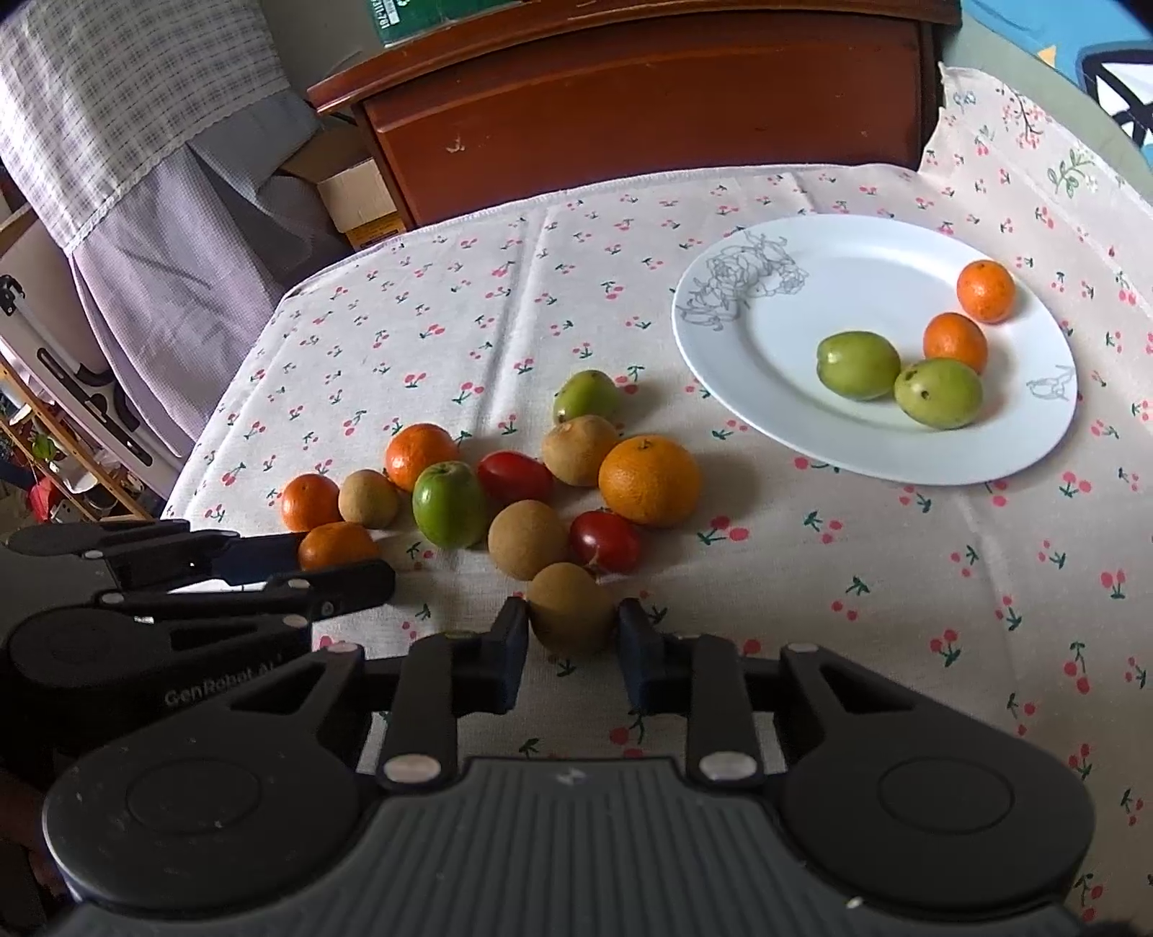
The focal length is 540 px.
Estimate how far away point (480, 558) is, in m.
0.20
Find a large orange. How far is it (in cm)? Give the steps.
Location: (649, 481)
Edges: (602, 461), (699, 499)
Size in the image = √((699 − 602)² + (499 − 461)²) = 104 px
Physical size ≈ 3.5 cm
Distance from the camera = focal length × physical size ÷ size in the image = 540 × 3.5 ÷ 104 = 18.2 cm
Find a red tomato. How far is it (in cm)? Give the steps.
Location: (606, 541)
Edges: (569, 541), (640, 541)
Size in the image = 640 − 569 = 71 px
Physical size ≈ 2.4 cm
Distance from the camera = focal length × physical size ÷ size in the image = 540 × 2.4 ÷ 71 = 18.3 cm
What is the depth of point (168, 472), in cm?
71.7
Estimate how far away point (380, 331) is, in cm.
33.2
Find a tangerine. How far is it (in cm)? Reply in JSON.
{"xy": [337, 546], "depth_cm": 19.1}
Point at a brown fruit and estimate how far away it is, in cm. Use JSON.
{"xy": [570, 610], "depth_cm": 13.7}
